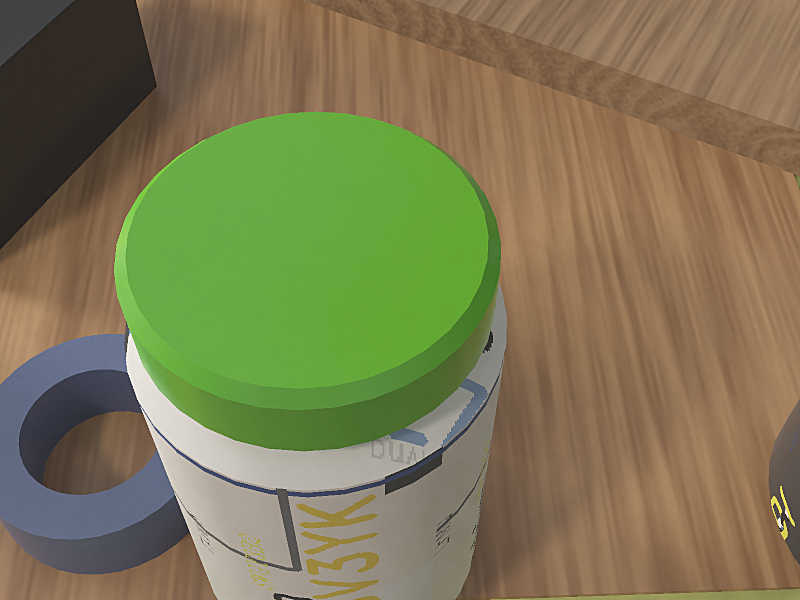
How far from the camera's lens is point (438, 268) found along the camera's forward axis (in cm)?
14.0

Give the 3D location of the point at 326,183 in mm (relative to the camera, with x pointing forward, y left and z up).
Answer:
(150, 11, 17)

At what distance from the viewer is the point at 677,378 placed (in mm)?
254

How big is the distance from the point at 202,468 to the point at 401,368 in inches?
1.41

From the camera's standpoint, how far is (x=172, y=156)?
0.301 meters

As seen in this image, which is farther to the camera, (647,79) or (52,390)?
(647,79)

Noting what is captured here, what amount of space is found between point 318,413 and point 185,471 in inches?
1.30

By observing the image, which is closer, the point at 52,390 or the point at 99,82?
the point at 52,390

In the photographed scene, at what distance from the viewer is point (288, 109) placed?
12.36 inches

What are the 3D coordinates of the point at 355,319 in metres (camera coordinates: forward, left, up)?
(0.135, 0.006, -0.003)

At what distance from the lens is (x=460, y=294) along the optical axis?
13.7 centimetres

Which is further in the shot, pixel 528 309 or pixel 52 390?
pixel 528 309

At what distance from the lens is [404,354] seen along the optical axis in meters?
0.131

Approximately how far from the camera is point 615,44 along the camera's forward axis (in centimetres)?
30.9

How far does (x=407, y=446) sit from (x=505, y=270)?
0.452 feet

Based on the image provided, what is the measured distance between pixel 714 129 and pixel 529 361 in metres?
0.101

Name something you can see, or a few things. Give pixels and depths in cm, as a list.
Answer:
- jar (318, 355): 13.1 cm

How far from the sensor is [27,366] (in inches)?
9.17
